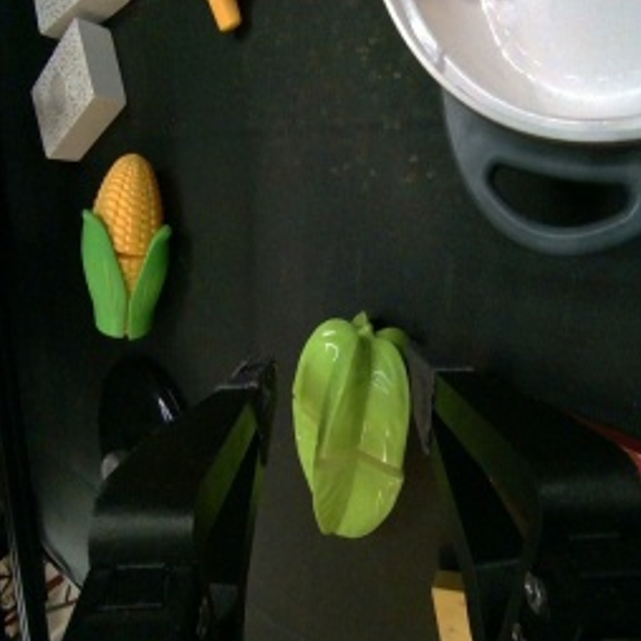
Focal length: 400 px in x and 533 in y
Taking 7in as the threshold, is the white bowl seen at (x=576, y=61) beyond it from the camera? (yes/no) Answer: No
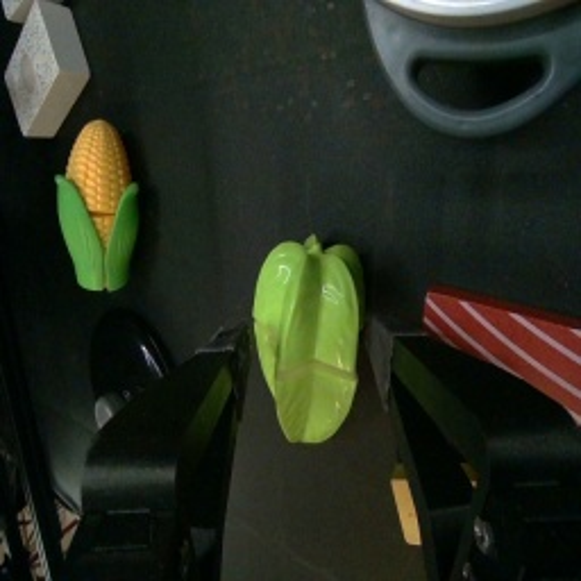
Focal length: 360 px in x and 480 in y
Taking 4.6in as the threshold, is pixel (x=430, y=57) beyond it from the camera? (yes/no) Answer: No
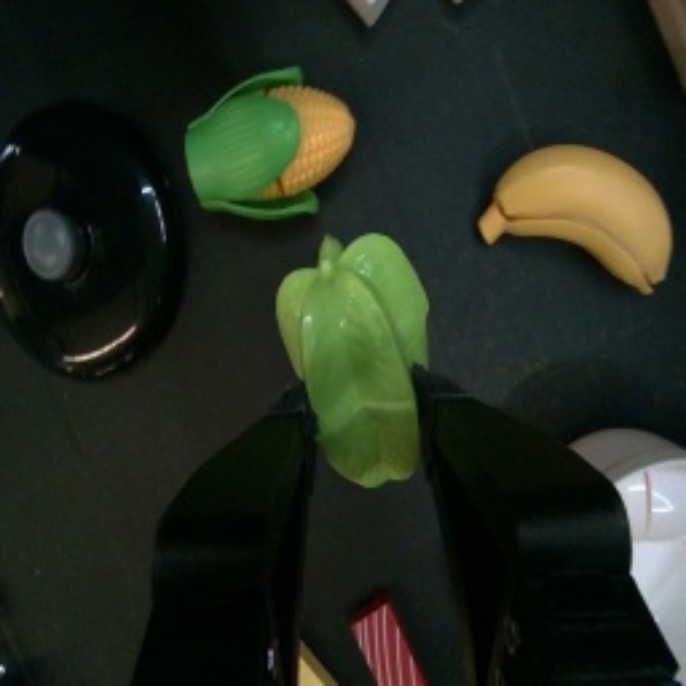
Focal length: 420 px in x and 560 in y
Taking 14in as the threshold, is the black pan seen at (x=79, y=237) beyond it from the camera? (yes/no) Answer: No
